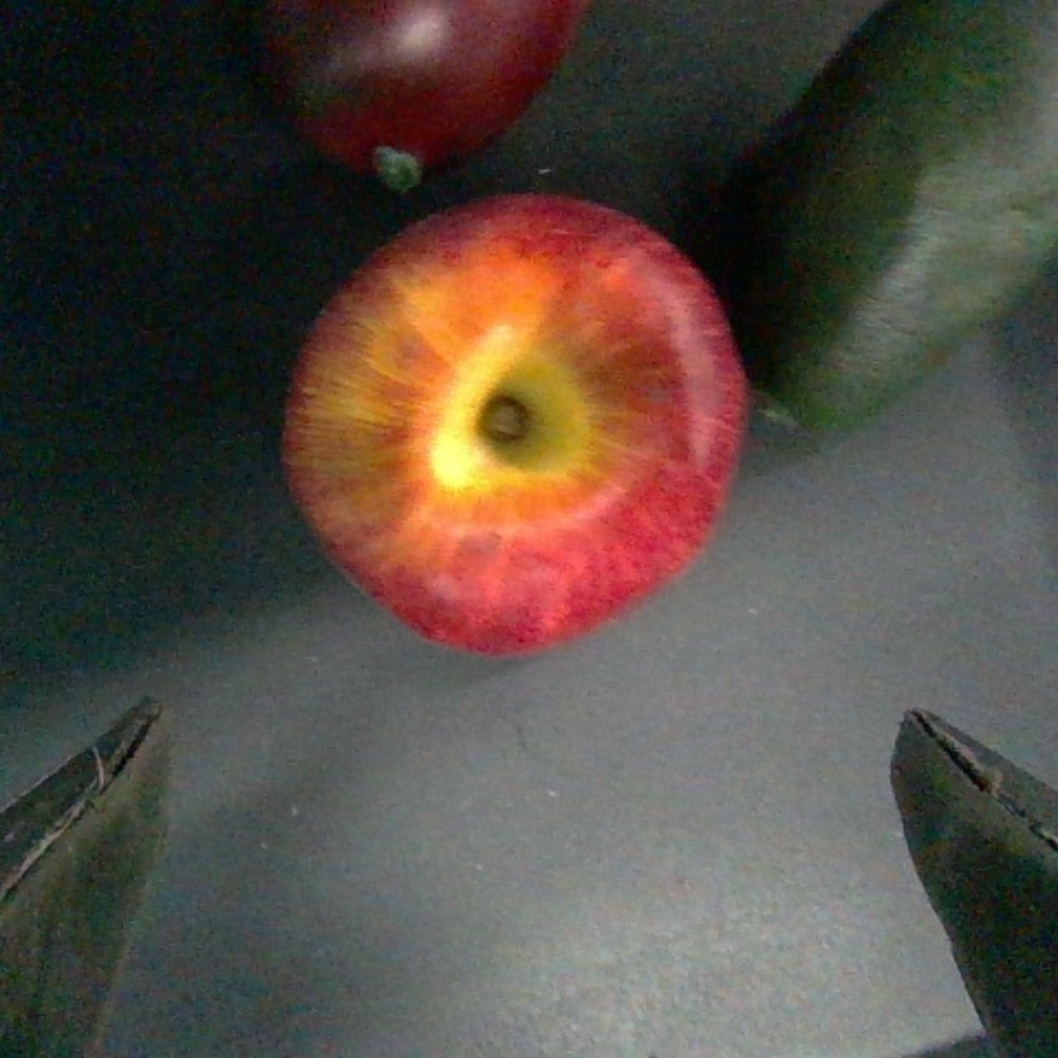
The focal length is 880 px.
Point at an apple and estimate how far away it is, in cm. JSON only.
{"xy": [514, 428], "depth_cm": 13.0}
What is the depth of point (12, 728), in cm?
18.4
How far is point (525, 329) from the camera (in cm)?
12.5
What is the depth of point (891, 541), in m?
0.200
